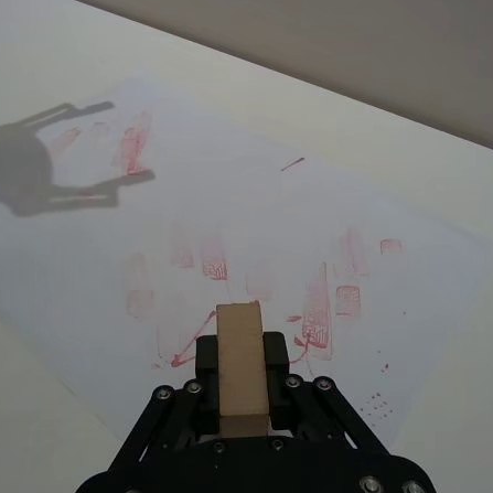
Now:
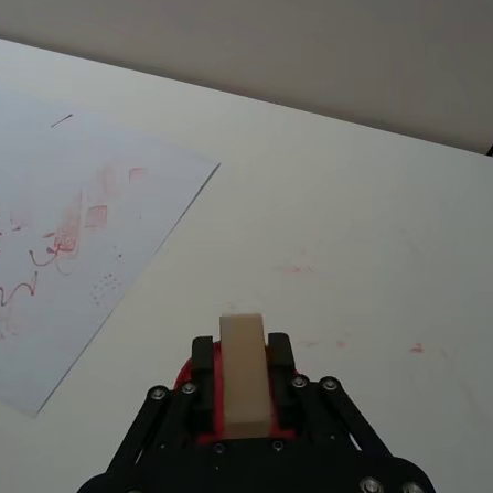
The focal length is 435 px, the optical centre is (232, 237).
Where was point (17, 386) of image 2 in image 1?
out of view
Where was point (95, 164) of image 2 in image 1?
[339, 228]
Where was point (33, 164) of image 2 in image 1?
[268, 218]
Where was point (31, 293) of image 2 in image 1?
hidden
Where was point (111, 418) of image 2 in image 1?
out of view
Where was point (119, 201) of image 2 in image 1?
[373, 283]
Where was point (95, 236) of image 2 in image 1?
[349, 329]
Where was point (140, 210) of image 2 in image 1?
[400, 300]
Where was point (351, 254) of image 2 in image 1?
out of view
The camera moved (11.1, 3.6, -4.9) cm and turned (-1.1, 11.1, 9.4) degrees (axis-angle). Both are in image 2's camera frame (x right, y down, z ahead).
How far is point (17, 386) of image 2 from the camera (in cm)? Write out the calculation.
In image 1: out of view, so can't triangulate
Depth ~ 22.4 cm
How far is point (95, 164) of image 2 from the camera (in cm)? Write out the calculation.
In image 1: (339, 228)
Lens distortion: small
Corrected for the turn = (339, 228) rotated by (1.1, -11.1, -9.4) degrees = (250, 210)
Shift in x = 250 - 95 = 155 px
Pixels from centre = 250 - 232 = 18 px
Depth = (focal length * move right - pixels from centre * move ahead) / shift = (435 * 11.1 - 18 * (-4.9)) / 155 = (4828.5 - (-88.2)) / 155 = 4916.7 / 155 = 31.7 cm
